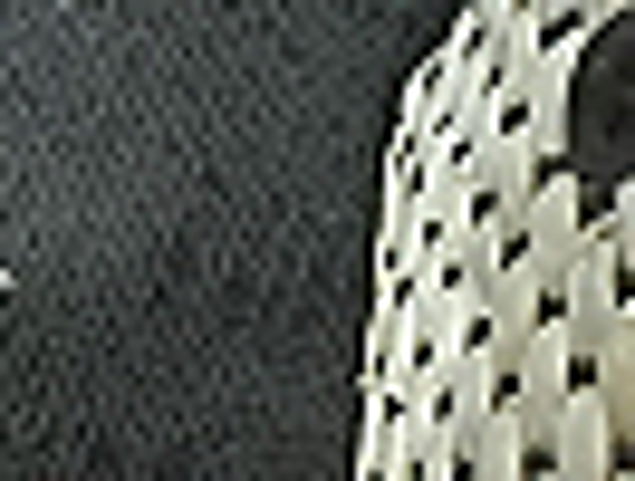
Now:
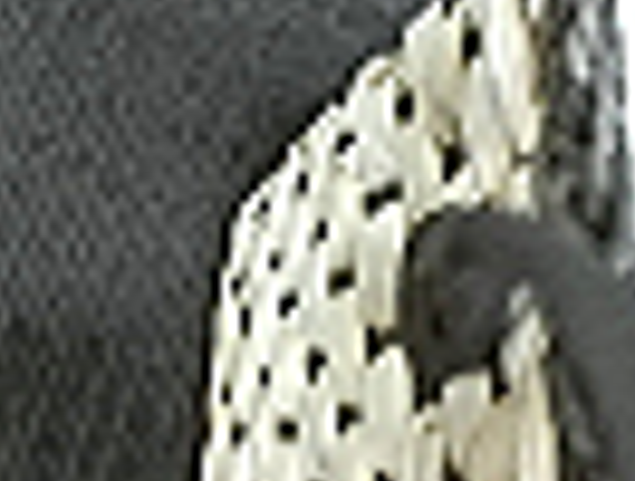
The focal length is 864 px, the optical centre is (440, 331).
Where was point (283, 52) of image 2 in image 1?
out of view
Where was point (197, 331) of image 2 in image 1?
[369, 197]
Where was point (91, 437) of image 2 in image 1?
[273, 287]
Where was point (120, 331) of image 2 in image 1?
[303, 187]
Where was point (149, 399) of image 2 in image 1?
[325, 254]
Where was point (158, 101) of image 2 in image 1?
out of view
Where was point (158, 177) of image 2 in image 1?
[335, 47]
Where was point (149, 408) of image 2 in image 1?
[325, 263]
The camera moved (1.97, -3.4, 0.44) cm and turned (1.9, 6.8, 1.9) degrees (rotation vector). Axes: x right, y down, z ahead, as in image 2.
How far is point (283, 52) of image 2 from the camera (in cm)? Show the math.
Same point in image 1: out of view, so can't triangulate
Depth ≈ 31.2 cm
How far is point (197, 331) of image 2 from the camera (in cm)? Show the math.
Same point in image 1: (369, 197)
Lens distortion: small
With the camera's turn undone = (369, 197) rotated by (-1.9, -6.8, -1.9) degrees = (261, 228)
Disparity in y = 228 - 331 = -103 px
Pixels from centre = 228 - 331 = -103 px
Depth = (focal length · move down - pixels from centre · move ahead) / disparity = (864 · (-3.4) - (-103) · 0.44) / (-103) = (-2937.6 - (-45.32)) / (-103) = -2892.28 / (-103) = 28.1 cm
